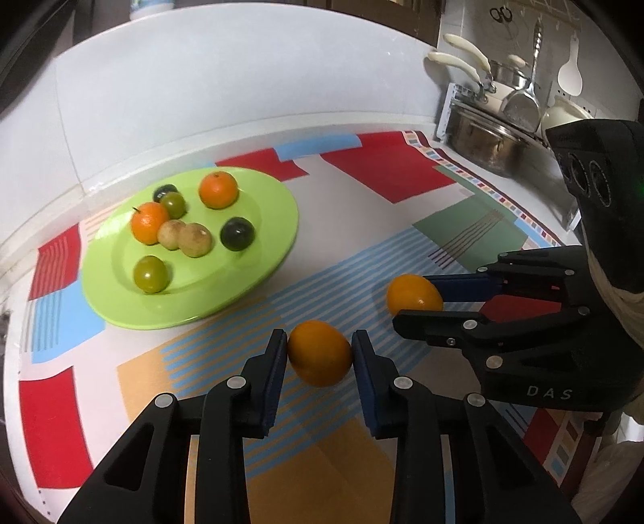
<question>i need the depth for the point at (x=211, y=133)
I need it in centimeters. No need to be exact. Just the number.</question>
<answer>27</answer>
<question>Quick one: depth of the point at (x=399, y=405), in centimeters? No need to be exact. Just the number.</question>
<answer>7</answer>
<question>Tell me the distance from the camera to the point at (x=136, y=282). I need it in centimeters. No need to be exact. Just the number.</question>
<answer>15</answer>
<question>From the camera, how far is the point at (x=413, y=361), in centimeters? No need to be exact. Just the number.</question>
<answer>15</answer>
<question>Tell me which of the point at (x=497, y=221) and the point at (x=271, y=341) sits nearer to the lens.</question>
<answer>point at (x=271, y=341)</answer>
<question>What is the Euclidean distance between the point at (x=399, y=405) and the point at (x=271, y=341), in centimeters? No need to be exact. Just the number.</question>
<answer>6</answer>
<question>Where along the depth axis is the point at (x=289, y=304), counting from the camera, in centimeters? No need to be exact. Just the number.</question>
<answer>17</answer>
